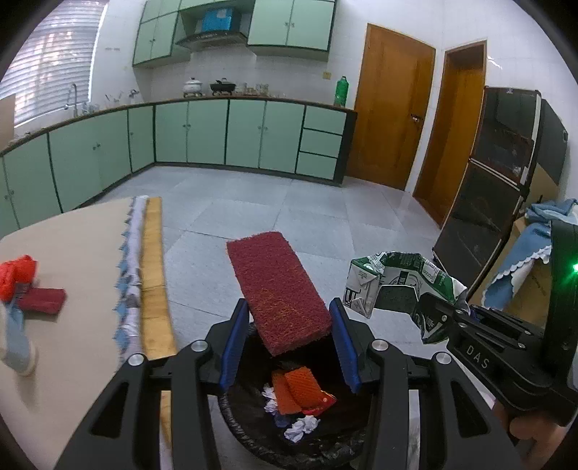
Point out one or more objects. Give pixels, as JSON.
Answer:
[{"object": "dark glass cabinet", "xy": [495, 187]}, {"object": "table", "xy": [72, 238]}, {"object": "red plastic bag", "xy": [16, 275]}, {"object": "black trash bin", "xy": [252, 436]}]

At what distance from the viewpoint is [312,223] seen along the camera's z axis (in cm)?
141.5

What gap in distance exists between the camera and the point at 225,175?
1977mm

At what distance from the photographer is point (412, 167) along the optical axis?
90.87 inches

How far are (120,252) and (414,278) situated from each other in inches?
14.25

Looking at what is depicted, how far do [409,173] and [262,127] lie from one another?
1836 millimetres

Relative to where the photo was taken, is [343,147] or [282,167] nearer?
[343,147]

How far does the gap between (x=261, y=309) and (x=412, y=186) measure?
2.830 metres

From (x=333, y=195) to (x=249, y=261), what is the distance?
1.839 metres

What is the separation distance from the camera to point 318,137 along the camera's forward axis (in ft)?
5.968

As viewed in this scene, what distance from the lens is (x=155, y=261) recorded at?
0.882 feet

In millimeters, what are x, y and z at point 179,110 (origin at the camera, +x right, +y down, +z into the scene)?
(-1130, -1398, 1758)

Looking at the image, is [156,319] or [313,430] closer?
[156,319]

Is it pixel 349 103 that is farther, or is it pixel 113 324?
pixel 349 103

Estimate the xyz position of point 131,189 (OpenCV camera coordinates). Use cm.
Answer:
(-142.0, -51.0, 157.5)

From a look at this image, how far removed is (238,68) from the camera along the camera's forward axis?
6.166 feet

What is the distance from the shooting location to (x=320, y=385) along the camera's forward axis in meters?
0.499

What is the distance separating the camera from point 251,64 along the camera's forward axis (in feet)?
6.057
